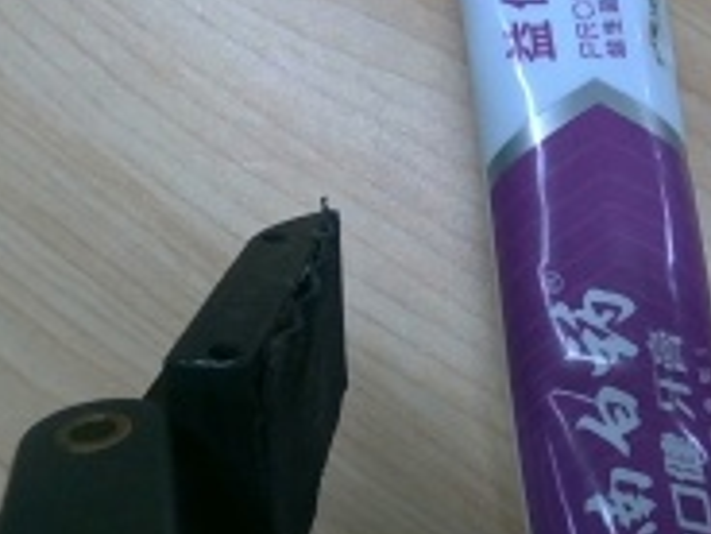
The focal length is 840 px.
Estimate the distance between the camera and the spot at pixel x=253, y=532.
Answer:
7.5 cm
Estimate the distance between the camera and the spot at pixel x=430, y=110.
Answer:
15.3 cm
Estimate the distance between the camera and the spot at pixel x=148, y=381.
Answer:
15.2 cm
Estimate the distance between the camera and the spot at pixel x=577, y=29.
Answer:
13.5 cm
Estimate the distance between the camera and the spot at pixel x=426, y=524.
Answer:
14.2 cm
